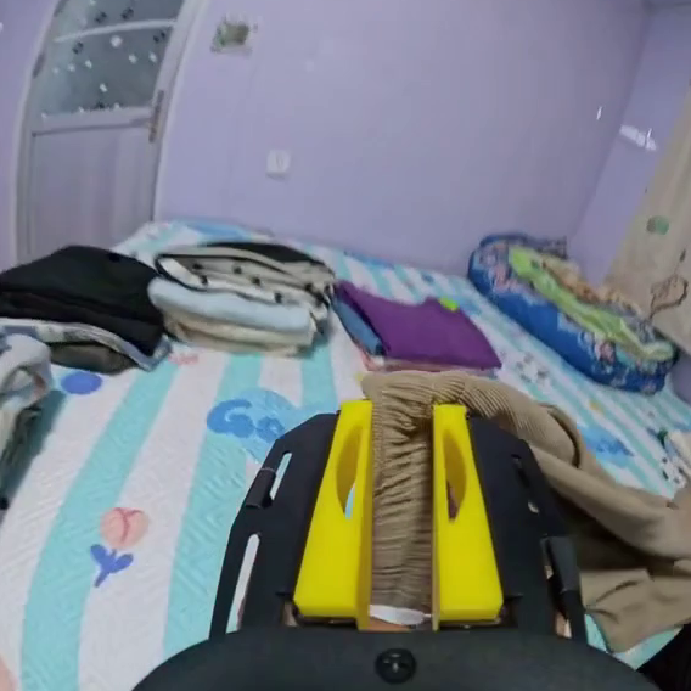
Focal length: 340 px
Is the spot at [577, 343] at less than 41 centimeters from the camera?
Nope
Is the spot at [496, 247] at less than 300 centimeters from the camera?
Yep
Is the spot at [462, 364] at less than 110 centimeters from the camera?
Yep
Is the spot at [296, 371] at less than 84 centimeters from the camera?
Yep
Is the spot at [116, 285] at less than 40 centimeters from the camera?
Nope
